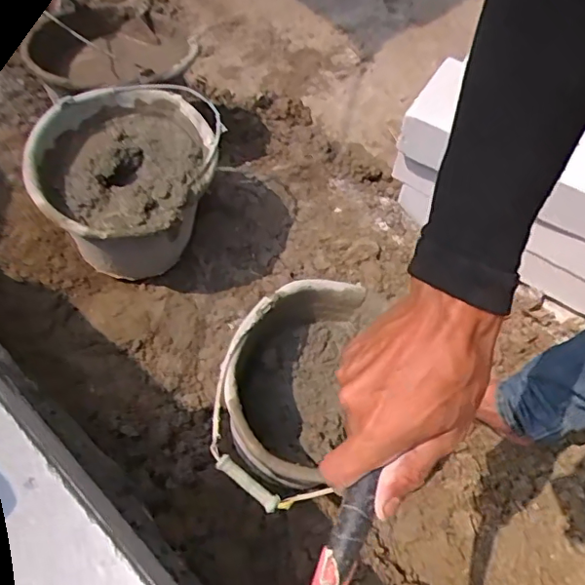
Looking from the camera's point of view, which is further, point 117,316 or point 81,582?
point 117,316

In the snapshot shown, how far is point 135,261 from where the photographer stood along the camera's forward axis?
2.804 ft

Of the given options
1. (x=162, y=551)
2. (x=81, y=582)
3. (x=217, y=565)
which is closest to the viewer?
(x=81, y=582)

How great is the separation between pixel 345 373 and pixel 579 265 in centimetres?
78.9

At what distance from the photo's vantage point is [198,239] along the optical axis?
0.94 m

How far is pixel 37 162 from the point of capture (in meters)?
0.76

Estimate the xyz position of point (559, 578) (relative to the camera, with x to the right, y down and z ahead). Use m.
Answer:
(0.367, 0.394, 0.764)

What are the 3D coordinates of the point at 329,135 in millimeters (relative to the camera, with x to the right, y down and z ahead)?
(83, -360, 1269)

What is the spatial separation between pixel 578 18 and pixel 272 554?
66.1 centimetres

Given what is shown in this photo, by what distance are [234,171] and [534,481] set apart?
28.92 inches

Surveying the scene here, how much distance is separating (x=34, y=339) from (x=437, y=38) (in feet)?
3.55

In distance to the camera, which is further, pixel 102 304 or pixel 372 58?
pixel 372 58

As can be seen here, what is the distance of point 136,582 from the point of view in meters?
0.37

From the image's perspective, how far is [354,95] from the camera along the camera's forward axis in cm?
130.9

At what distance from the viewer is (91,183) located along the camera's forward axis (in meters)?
0.79

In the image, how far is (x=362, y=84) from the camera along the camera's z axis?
4.299 feet

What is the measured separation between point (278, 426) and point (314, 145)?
695mm

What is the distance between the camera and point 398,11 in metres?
1.40

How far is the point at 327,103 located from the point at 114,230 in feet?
2.44

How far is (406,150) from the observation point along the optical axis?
100.1cm

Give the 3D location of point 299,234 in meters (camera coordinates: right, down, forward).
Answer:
(0.013, -0.106, 1.011)

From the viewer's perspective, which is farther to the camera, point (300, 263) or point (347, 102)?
point (347, 102)

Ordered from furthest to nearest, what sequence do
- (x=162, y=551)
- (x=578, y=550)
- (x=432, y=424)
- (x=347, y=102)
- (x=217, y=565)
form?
(x=347, y=102) > (x=578, y=550) > (x=217, y=565) > (x=162, y=551) > (x=432, y=424)
